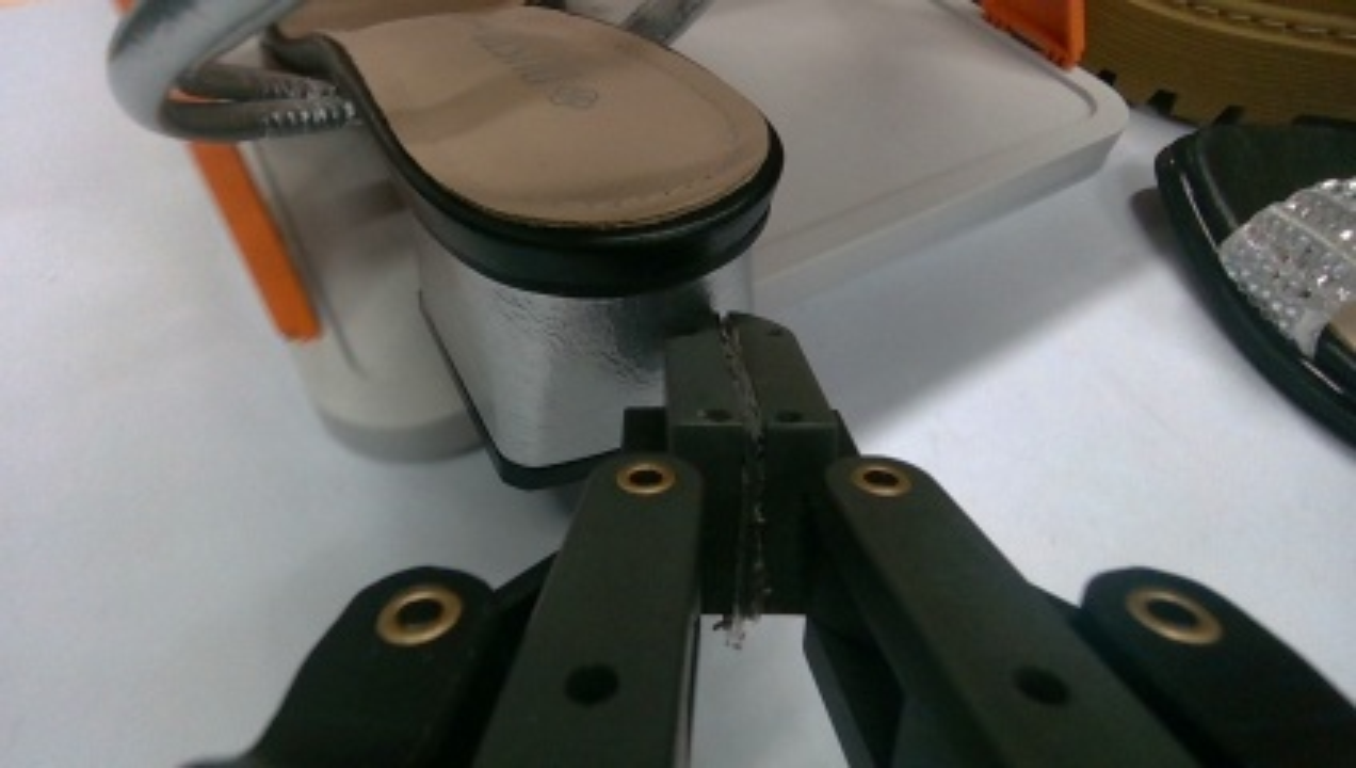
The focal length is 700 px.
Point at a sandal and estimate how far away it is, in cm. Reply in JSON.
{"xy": [586, 161], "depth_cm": 8.7}
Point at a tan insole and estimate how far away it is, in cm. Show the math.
Position in the image: (638, 136)
Endpoints: (385, 116), (759, 116)
Size in the image = 759 - 385 = 374 px
True size ≈ 5.1 cm
Depth = focal length · true size / size in the image = 700 · 5.1 / 374 = 9.5 cm
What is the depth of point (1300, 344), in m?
0.153
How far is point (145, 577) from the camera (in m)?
0.116
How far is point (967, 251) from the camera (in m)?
0.181
